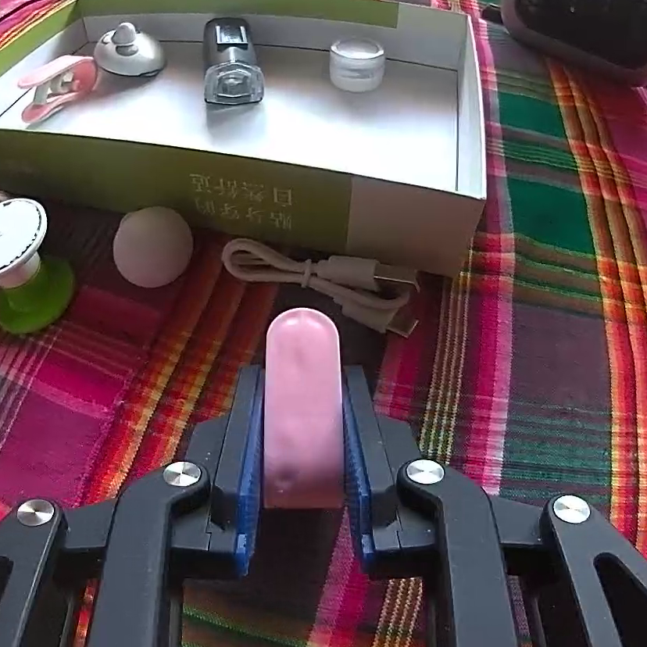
If the robot turned its wrist camera as little as possible so that the pale round ball ended up dead centre, would it turn left or right?
Answer:
left
Does moving the white-topped green stand at x=17, y=268 to the image centre require decreasing its x-coordinate?
Answer:
no
